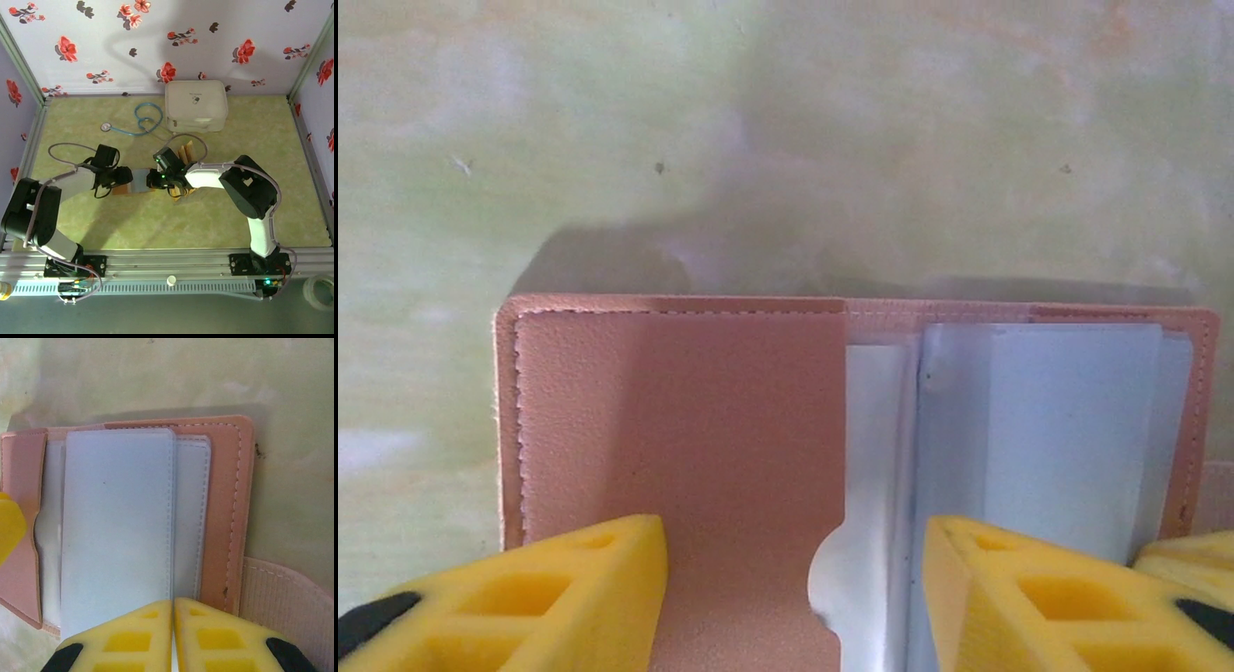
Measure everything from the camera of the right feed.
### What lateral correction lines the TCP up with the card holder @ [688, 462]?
0.018 meters left

